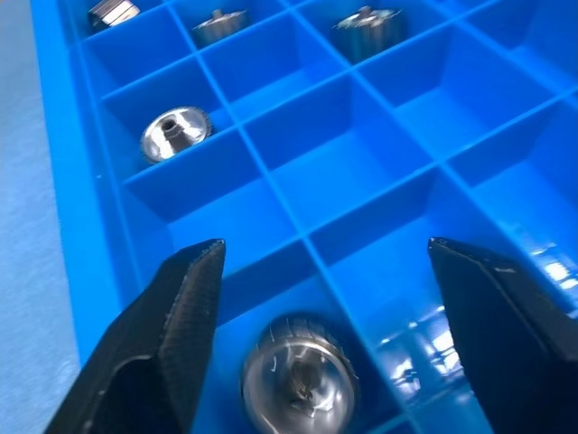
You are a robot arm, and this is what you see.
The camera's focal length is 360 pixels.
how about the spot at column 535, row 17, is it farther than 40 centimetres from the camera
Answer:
no
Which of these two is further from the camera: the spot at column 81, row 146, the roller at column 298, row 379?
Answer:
The spot at column 81, row 146 sits farther back.
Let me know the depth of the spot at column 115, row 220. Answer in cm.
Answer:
About 12.1 centimetres from the camera.
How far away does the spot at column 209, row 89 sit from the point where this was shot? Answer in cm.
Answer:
Depth: 17.9 centimetres.
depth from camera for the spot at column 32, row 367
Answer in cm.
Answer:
Depth: 15.6 centimetres.
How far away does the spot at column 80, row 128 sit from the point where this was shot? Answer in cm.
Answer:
It's 13.8 centimetres away.
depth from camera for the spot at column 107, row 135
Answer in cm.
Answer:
Somewhere near 15.0 centimetres.
